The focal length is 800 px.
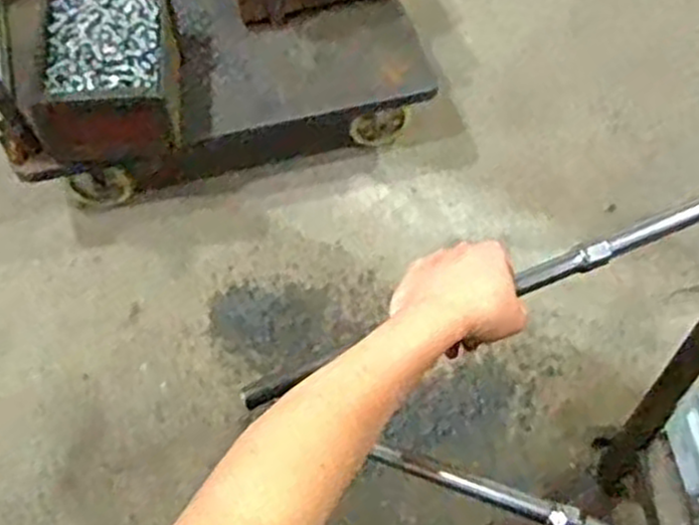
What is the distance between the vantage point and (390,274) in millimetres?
1635

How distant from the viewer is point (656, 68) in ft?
6.457

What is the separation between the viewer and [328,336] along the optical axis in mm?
1561

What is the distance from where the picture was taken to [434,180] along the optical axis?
1.815 metres

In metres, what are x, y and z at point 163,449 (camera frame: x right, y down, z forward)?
(-0.335, 0.338, 1.453)

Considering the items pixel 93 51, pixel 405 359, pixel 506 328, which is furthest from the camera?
pixel 93 51

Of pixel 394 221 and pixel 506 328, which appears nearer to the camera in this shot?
pixel 506 328

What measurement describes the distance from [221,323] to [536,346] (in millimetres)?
629

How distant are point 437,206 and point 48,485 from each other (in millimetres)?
945

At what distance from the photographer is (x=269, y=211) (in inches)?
69.49

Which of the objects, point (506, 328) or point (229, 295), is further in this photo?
point (229, 295)

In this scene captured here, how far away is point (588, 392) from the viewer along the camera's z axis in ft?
4.978

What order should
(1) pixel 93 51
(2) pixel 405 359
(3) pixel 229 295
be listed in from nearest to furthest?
(2) pixel 405 359
(1) pixel 93 51
(3) pixel 229 295

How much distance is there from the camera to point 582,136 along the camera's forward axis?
1.885m

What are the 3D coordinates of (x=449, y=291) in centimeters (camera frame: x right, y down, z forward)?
(6.4, 1.8, 50.8)

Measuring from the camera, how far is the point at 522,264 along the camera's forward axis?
1.752 metres

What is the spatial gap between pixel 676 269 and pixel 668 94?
447mm

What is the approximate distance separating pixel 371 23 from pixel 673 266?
85.6 centimetres

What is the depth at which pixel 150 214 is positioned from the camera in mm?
1722

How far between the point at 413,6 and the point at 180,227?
790 mm

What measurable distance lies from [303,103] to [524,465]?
2.733ft

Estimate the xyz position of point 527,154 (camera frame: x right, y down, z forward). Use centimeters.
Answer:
(41.6, -25.2, 185.4)
